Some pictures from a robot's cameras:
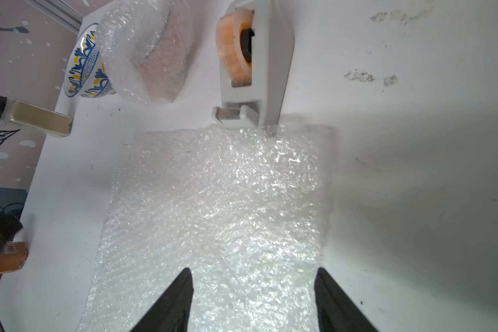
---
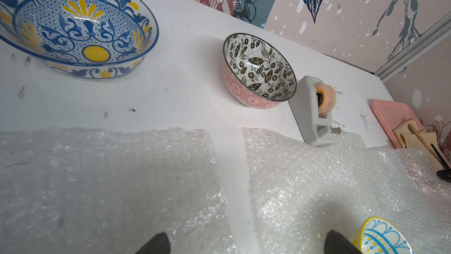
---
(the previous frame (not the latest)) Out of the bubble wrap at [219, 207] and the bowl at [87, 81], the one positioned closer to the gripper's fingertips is the bubble wrap.
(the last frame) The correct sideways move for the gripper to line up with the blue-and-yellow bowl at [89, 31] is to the left.
